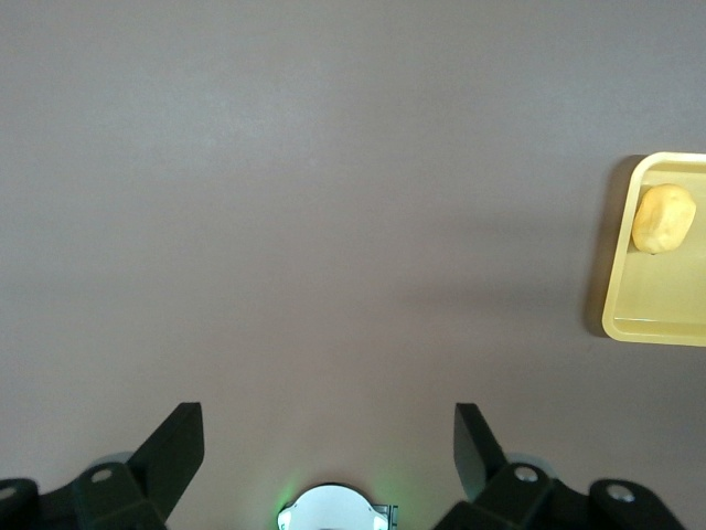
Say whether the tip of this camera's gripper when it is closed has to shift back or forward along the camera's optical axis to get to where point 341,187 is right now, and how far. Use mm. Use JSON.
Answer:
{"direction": "forward", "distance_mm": 431}

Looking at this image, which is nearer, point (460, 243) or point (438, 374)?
point (460, 243)

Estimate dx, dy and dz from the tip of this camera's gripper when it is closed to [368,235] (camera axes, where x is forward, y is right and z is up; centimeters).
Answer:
(44.5, 2.8, 11.0)

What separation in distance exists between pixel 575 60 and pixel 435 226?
275 millimetres

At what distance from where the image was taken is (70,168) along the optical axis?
2.008 feet

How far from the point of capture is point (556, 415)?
2.144 ft

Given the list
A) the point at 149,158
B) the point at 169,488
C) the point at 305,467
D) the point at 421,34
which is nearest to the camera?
the point at 169,488

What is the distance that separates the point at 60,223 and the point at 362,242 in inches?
17.79

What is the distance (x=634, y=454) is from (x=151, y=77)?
2.959 feet

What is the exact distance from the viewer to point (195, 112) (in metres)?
0.584

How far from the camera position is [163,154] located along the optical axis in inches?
23.62

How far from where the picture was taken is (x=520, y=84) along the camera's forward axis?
553mm

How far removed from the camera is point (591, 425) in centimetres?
65.3

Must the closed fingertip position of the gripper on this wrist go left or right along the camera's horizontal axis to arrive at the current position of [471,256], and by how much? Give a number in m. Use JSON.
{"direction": "right", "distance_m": 0.174}

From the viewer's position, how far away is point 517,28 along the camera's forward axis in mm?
538

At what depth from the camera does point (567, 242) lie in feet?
1.955

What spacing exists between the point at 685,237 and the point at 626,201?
110mm

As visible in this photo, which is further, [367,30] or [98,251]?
[98,251]

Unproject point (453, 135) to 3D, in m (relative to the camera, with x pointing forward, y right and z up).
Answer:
(0.572, 0.131, 0.180)

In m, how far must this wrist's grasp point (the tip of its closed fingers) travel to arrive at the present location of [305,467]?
0.603

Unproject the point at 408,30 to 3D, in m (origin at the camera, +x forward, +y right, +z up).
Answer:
(0.546, 0.067, 0.307)

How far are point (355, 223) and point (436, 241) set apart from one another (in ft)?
0.382

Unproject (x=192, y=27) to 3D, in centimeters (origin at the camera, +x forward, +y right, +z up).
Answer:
(56.0, -21.6, 32.0)

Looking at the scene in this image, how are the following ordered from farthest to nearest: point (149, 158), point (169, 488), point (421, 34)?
point (149, 158), point (421, 34), point (169, 488)

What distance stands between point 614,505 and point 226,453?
716 millimetres

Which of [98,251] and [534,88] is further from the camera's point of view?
[98,251]

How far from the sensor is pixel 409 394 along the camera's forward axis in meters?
0.661
